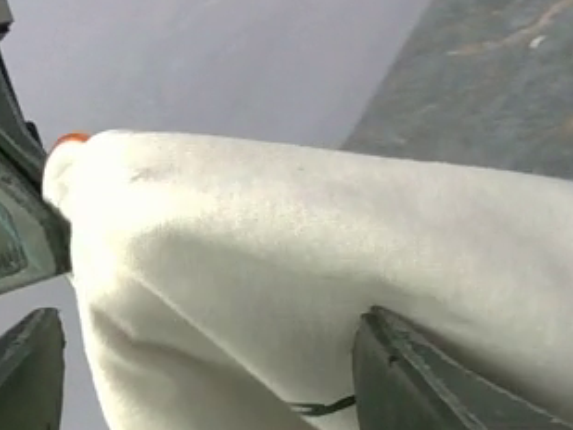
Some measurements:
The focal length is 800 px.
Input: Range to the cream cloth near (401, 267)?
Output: 5.2 in
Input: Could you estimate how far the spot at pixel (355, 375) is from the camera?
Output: 5.7 in
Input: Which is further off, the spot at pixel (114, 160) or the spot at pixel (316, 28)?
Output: the spot at pixel (316, 28)
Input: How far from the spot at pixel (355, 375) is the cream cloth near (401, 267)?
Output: 1.0 in
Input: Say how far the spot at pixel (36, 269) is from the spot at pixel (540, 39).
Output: 17.8 in
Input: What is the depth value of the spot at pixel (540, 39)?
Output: 21.7 in
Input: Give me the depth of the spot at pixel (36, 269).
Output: 7.1 in
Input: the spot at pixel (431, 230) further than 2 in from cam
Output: yes
